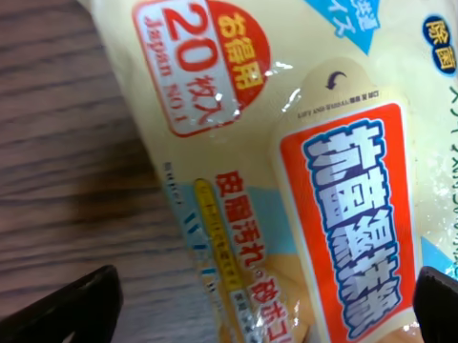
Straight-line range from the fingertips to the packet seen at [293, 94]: 6 centimeters.
